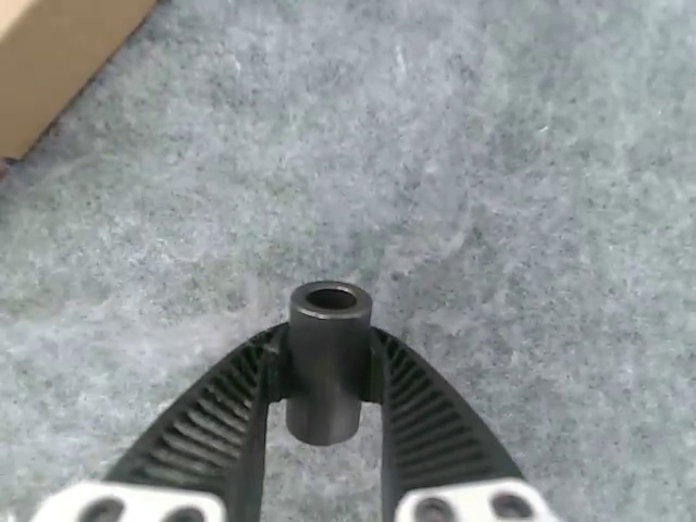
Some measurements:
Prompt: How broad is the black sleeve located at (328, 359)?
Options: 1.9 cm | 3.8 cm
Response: 1.9 cm

